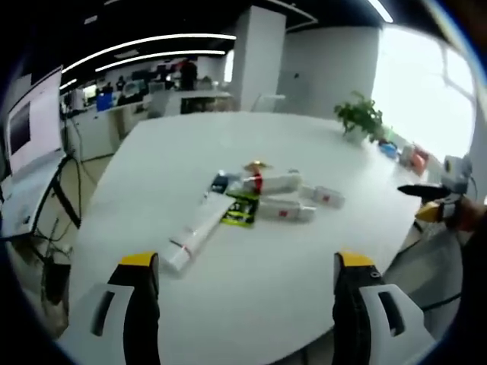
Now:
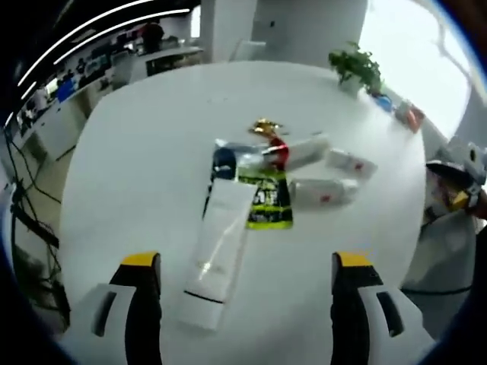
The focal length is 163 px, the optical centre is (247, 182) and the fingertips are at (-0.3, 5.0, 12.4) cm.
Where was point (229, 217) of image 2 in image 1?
[209, 212]
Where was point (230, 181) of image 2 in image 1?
[219, 194]
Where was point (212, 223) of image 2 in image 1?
[198, 214]
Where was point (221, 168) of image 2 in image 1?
[217, 187]
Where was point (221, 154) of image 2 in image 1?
[219, 179]
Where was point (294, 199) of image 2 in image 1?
[257, 211]
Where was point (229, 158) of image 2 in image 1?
[224, 182]
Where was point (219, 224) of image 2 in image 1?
[202, 215]
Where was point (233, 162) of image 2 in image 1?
[226, 184]
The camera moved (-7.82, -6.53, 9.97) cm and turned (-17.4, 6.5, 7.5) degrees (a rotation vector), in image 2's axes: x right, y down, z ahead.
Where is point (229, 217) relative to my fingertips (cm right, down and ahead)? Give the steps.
Same point in image 1: (209, 212)
Lens distortion: small
Without the rotation = (209, 212) rotated by (17.4, -6.5, -7.5) degrees = (191, 168)
Disparity in y = 168 - 217 = -49 px
Pixels from centre = 168 - 182 = -14 px
Depth = (focal length * move down - pixels from centre * move ahead) / disparity = (163 * (-6.53) - (-14) * 9.97) / (-49) = (-1064.39 - (-139.58)) / (-49) = -924.81 / (-49) = 18.9 cm
Right of the camera = (x - centre x) * depth / focal length = (229 - 247) * 18.9 / 163 = -2.1 cm
Down from the camera = (y - centre y) * depth / focal length = (217 - 182) * 18.9 / 163 = 4.1 cm
From the fingertips = (right, down, depth) - fingertips = (-2.1, 4.1, 18.9) - (-0.3, 5.0, 12.4) = (-1.8, -0.9, 6.5) cm
Is that point where the fingertips would close? no
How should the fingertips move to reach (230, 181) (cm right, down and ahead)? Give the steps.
Same point in image 1: (219, 194)
Lens distortion: small
Without the rotation = (219, 194) rotated by (17.4, -6.5, -7.5) degrees = (197, 149)
Disparity in x = 197 - 230 = -33 px
Pixels from centre = 197 - 247 = -50 px
Depth = (focal length * move right - pixels from centre * move ahead) / disparity = (163 * (-7.82) - (-50) * 9.97) / (-33) = (-1274.66 - (-498.5)) / (-33) = -776.16 / (-33) = 23.5 cm
Right of the camera = (x - centre x) * depth / focal length = (230 - 247) * 23.5 / 163 = -2.5 cm
Down from the camera = (y - centre y) * depth / focal length = (181 - 182) * 23.5 / 163 = -0.1 cm
From the fingertips = (right, down, depth) - fingertips = (-2.5, -0.1, 23.5) - (-0.3, 5.0, 12.4) = (-2.2, -5.1, 11.1) cm
Is that point where the fingertips would close? no
